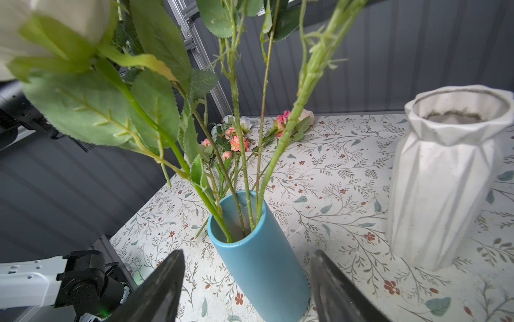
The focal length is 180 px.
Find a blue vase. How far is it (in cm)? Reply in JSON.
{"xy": [259, 258], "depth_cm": 18.8}
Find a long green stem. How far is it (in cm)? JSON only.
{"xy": [332, 40], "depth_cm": 8.9}
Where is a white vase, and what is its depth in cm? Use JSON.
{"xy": [448, 157], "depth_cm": 16.7}
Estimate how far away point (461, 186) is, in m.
0.17
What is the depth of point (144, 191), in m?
0.75
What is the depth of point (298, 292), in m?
0.26
